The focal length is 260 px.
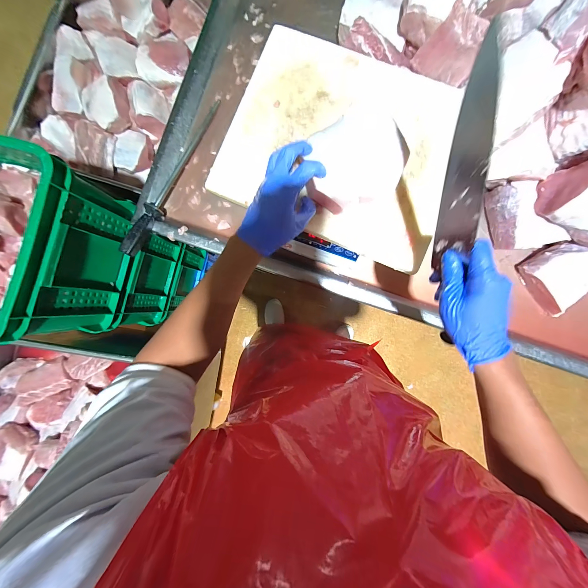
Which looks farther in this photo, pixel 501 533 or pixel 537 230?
pixel 537 230

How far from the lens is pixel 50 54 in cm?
85.4

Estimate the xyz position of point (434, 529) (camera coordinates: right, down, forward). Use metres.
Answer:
(0.082, 0.136, 0.150)

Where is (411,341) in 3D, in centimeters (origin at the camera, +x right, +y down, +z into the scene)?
(65.9, 26.9, 145.7)

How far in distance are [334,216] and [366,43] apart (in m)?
0.403

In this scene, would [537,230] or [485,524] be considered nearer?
[485,524]

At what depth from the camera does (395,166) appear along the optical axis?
38.3 cm

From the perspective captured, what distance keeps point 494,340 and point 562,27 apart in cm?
51.1

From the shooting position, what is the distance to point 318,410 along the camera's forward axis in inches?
8.32

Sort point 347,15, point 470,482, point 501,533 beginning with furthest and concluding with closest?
point 347,15 > point 470,482 > point 501,533

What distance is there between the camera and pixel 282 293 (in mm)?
1470

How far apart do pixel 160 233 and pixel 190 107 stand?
312 millimetres

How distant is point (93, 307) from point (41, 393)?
1.618 feet

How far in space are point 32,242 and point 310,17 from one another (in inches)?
31.25

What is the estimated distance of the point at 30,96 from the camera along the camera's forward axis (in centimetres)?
84.5

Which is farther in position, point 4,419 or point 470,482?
point 4,419

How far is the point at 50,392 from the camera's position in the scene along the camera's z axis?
85.7 centimetres

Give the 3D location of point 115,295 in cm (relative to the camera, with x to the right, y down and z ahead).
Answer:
(-47.7, 0.4, 69.3)

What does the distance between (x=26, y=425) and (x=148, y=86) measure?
116.0 cm

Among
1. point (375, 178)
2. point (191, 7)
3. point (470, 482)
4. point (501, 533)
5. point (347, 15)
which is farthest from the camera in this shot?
point (191, 7)

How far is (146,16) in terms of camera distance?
2.655ft

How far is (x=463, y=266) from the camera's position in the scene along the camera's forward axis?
31.4 centimetres

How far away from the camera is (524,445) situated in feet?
0.932
